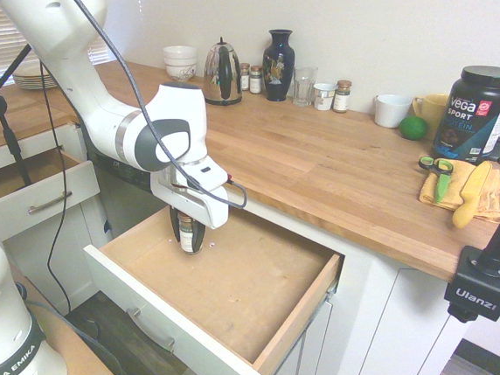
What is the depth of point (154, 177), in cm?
72.0
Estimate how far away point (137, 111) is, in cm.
53.9
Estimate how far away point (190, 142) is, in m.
0.57
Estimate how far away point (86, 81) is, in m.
0.52
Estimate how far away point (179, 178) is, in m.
0.62
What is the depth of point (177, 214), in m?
0.72
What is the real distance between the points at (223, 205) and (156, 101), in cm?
21.8
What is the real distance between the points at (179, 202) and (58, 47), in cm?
37.1
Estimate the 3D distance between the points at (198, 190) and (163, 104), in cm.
16.5
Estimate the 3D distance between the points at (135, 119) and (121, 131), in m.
0.03
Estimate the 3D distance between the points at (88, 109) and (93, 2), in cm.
20.4
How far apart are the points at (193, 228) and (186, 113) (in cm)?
24.8
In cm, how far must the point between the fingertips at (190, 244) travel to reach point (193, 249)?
2.7
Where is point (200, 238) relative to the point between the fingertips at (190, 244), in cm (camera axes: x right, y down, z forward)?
2.5, -1.9, -3.3
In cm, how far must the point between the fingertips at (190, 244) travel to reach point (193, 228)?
6.8
